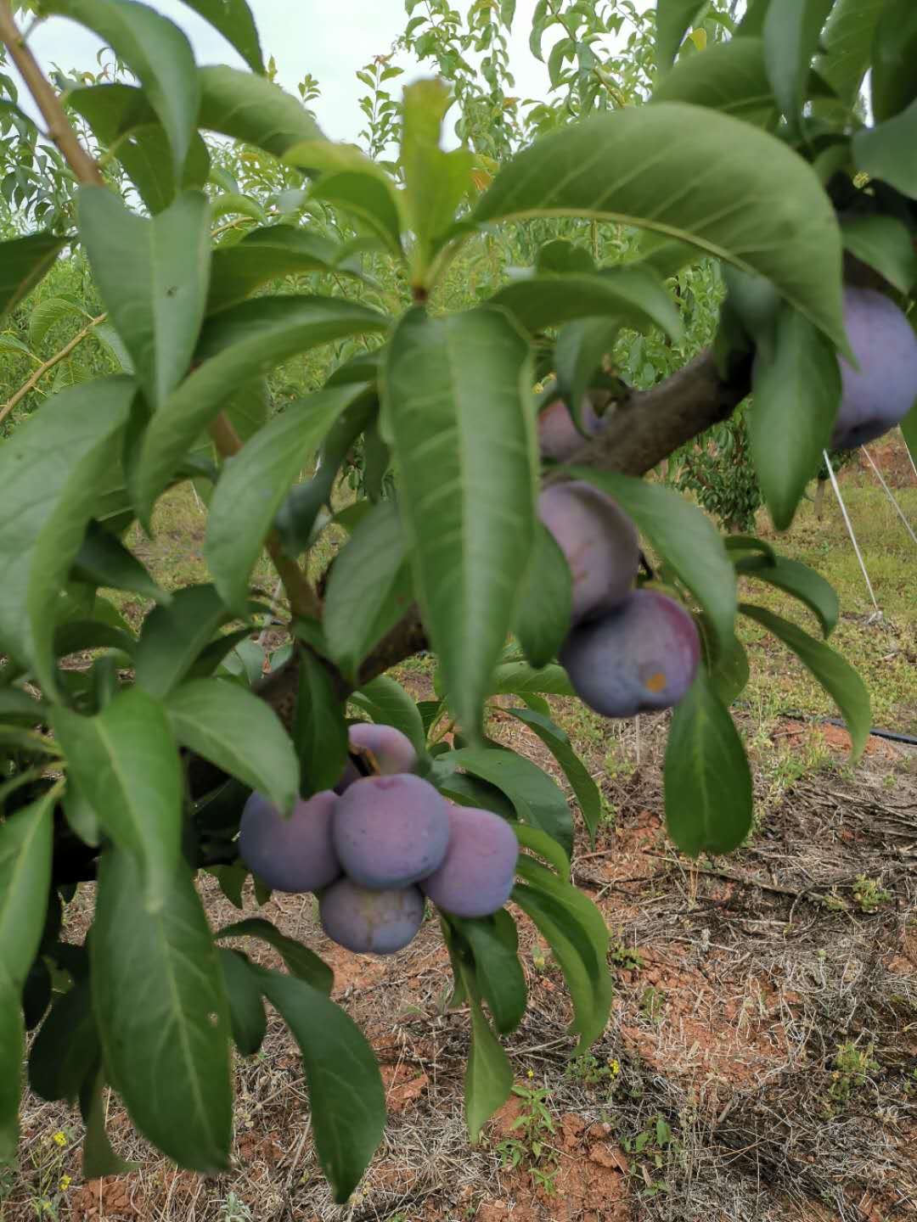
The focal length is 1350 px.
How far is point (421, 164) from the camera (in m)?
0.387
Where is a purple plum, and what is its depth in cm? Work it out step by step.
Location: (633, 657)
Opposite edges: (574, 687), (694, 625)
Size in the image = sqrt((694 - 574)**2 + (687 - 625)**2) = 135 px
Physical size ~ 4.5 cm
Depth = focal length * physical size / size in the image = 1350 * 4.5 / 135 = 45.0 cm
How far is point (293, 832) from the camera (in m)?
0.503
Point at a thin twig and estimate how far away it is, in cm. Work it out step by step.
Location: (274, 546)
Opposite edges: (216, 419), (311, 615)
Size in the image = sqrt((311 - 216)**2 + (615 - 419)**2) = 218 px
Physical size ~ 7.5 cm
Depth = focal length * physical size / size in the image = 1350 * 7.5 / 218 = 46.4 cm
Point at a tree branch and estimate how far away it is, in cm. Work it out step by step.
Location: (606, 450)
Opposite edges: (280, 714), (750, 358)
Size in the image = sqrt((750 - 280)**2 + (714 - 358)**2) = 590 px
Physical size ~ 18.9 cm
Depth = focal length * physical size / size in the image = 1350 * 18.9 / 590 = 43.2 cm
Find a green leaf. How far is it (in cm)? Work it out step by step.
Location: (464, 485)
Opposite edges: (456, 316), (475, 731)
Size in the image = sqrt((475 - 456)**2 + (731 - 316)**2) = 415 px
Physical size ~ 10.1 cm
Depth = focal length * physical size / size in the image = 1350 * 10.1 / 415 = 32.9 cm
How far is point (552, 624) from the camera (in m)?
0.394
